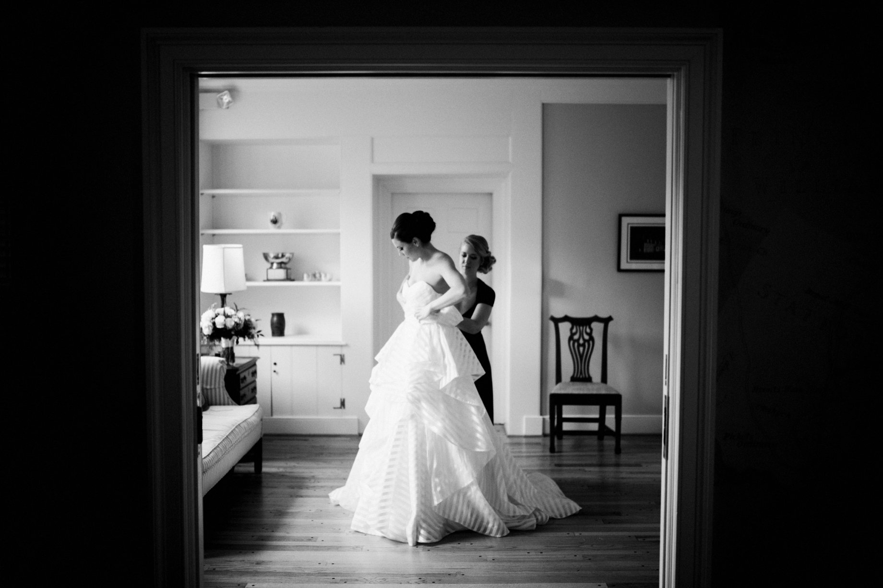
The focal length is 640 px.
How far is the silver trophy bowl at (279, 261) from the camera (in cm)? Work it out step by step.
Endpoints: (262, 255), (293, 256)
Physical span ~ 26.3 cm
Span in pixels = sqrt((293 - 262)**2 + (256 - 255)**2) = 31 px
Depth = focal length * physical span / span in pixels = 640 * 26.3 / 31 = 543.0 cm
